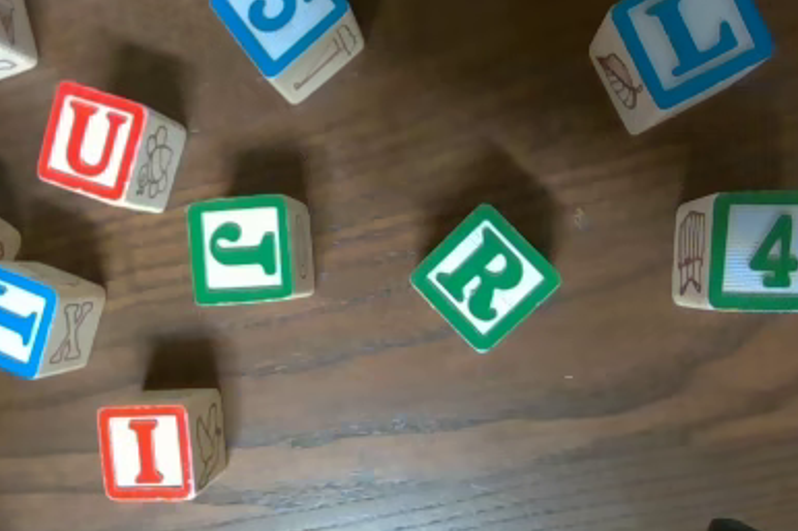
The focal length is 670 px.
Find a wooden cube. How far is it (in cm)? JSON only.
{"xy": [160, 434], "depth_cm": 20.4}
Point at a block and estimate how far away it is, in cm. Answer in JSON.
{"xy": [251, 242], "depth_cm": 19.2}
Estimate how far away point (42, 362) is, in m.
0.209
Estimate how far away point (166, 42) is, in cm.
22.1
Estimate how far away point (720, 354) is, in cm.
20.1
